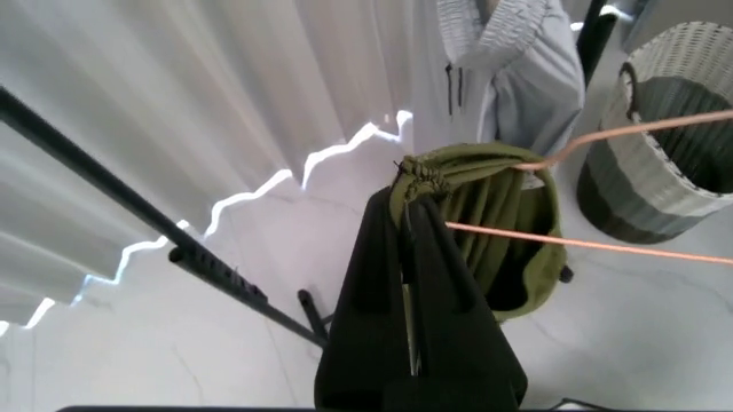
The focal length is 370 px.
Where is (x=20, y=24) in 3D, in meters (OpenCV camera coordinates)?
(-0.720, -0.387, 0.771)

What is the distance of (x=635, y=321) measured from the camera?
102.6 cm

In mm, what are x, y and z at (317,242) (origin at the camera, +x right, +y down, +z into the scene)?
(-167, 119, 1342)

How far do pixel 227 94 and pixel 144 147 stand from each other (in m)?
0.30

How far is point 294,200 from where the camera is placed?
1448mm

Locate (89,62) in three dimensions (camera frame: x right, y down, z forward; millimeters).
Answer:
(-662, -355, 886)

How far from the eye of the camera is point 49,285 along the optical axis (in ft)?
4.20

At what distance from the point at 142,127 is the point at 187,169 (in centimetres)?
23.0

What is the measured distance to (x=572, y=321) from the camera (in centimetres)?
105.6

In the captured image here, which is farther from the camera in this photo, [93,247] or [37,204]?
[93,247]

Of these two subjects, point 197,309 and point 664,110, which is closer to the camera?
point 664,110

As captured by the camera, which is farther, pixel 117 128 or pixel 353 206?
pixel 353 206

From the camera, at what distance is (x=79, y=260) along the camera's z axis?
1.26 meters

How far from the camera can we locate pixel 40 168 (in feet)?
3.32

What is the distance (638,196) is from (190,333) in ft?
4.52

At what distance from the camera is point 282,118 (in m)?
1.28

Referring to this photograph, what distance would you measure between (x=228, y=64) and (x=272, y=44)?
136 millimetres

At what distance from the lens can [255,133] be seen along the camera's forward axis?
1.29 metres

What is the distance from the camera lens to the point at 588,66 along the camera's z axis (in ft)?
2.11

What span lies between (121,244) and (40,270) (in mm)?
244

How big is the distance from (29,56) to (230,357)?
0.95 m
